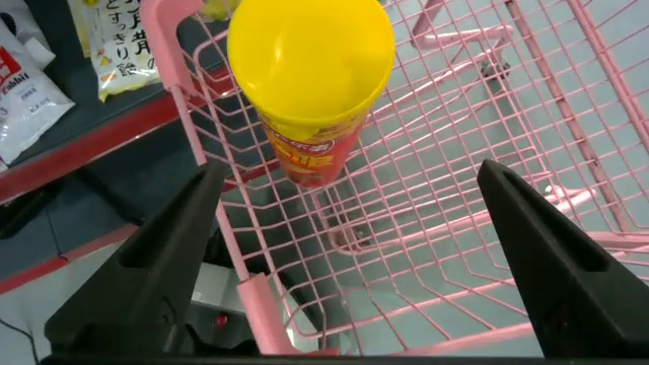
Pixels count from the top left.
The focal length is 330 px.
**Question:** Please tell me the depth of point (53, 296) as seen from the camera. Answer in centimeters. No need to be exact. Number only.
**Answer:** 101

**Question:** Estimate the true distance between point (149, 74) and point (41, 308). Answer in centimeters. No need to be exact. Number only.
**Answer:** 100

**Question:** With point (41, 123) as zero, what's the depth of point (41, 308) (centimeters)? No need to be exact. Number only.
**Answer:** 54

**Question:** What's the depth of point (149, 74) in this frame (centimeters)? No need to be exact. Number only.
**Answer:** 46

